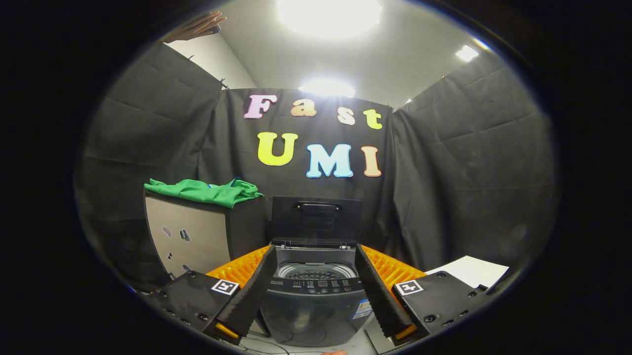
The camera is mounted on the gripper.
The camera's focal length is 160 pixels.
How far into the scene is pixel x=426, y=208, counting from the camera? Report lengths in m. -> Maybe 0.918 m.
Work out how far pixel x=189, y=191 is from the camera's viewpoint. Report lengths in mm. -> Approximately 297 mm.
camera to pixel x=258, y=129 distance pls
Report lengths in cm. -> Close to 121.1 cm.
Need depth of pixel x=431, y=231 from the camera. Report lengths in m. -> It's roughly 0.832 m from the lens.
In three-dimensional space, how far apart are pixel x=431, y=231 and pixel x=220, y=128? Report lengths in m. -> Close to 1.798 m.
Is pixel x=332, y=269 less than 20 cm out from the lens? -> no
